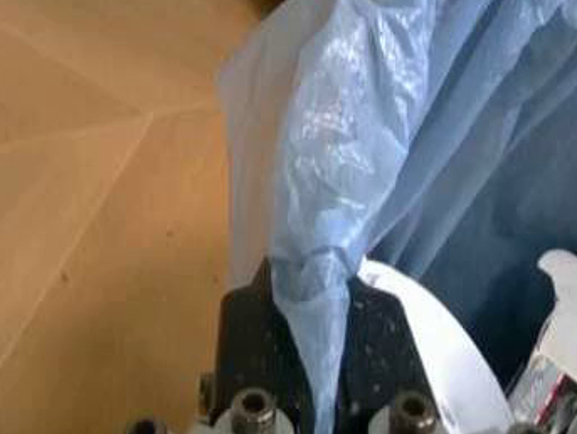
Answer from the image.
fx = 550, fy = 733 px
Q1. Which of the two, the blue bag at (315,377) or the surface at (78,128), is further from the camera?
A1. The surface at (78,128).

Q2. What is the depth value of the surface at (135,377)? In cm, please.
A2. 40.8 centimetres.

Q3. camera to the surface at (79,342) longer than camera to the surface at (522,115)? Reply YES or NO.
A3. YES.

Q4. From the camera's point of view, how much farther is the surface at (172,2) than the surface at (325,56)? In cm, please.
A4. 50.0 centimetres.

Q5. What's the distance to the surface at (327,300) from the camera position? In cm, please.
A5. 10.3 centimetres.

